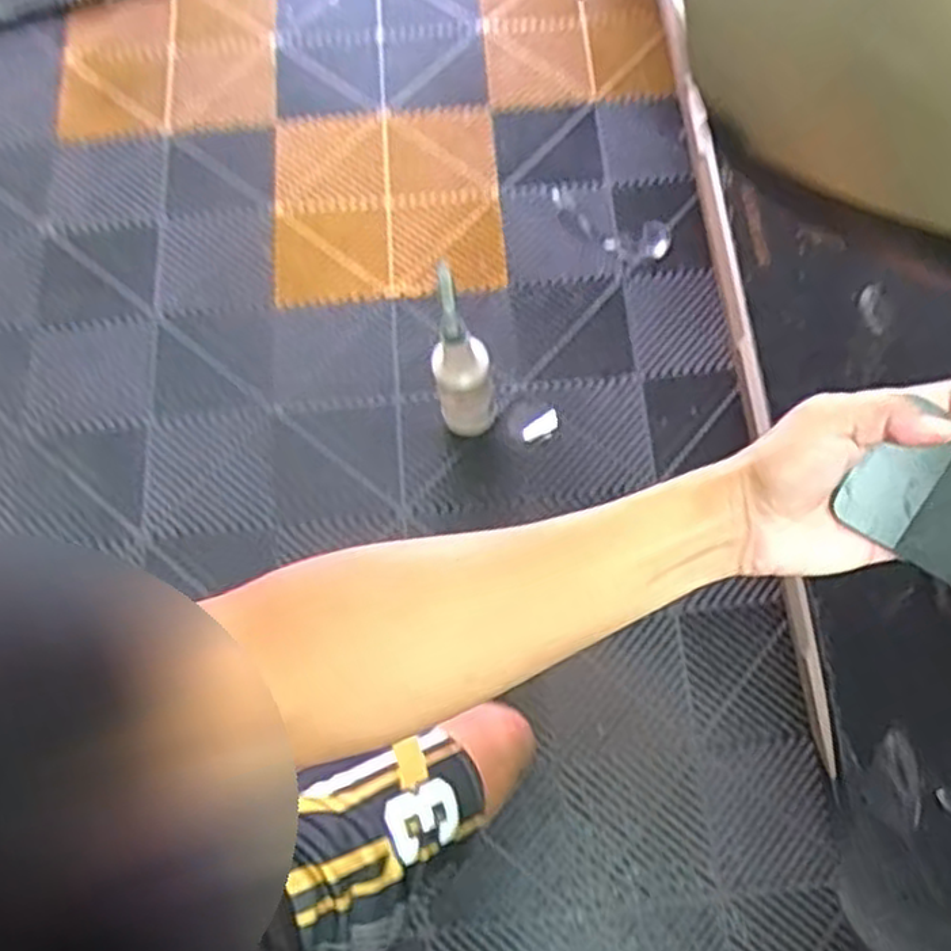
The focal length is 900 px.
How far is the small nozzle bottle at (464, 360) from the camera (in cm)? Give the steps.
Edge pixels: (441, 261), (476, 438)
Physical span ~ 27.4 cm
Span in pixels = sqrt((476 - 441)**2 + (438 - 261)**2) = 180 px
Distance = focal length * physical span / span in pixels = 900 * 27.4 / 180 = 137.0 cm
